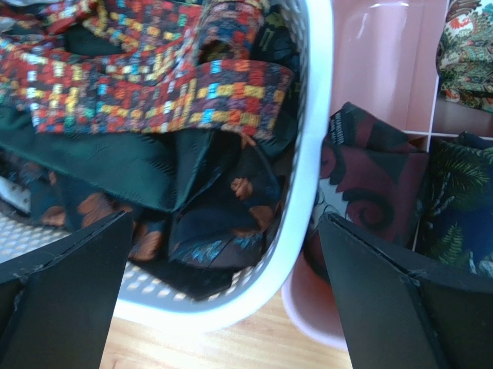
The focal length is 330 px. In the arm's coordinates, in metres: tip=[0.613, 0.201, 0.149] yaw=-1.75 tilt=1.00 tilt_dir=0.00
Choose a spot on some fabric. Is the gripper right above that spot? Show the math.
Fabric: at (488, 228)
Going straight down, the gripper lands at: (252, 219)
Offset right in the image: about 0.115 m
Offset up in the image: about -0.005 m
Image right, in the arm's axes = (cos(yaw), sin(yaw)) = (cos(-1.75), sin(-1.75)) = (-0.178, -0.984)
Image up, in the arm's axes = (-sin(yaw), cos(yaw)) = (0.984, -0.178)
Move = offset right * image right + offset up * image up = 0.115 * (-0.178, -0.984) + (-0.005) * (0.984, -0.178) = (-0.025, -0.112) m
Target = tip + move = (0.613, 0.201) + (-0.025, -0.112) = (0.588, 0.089) m
Length of the move = sqrt((-0.025)^2 + (-0.112)^2) = 0.115 m
Lined up (within 0.02 m)? 0.115 >= 0.02, so no
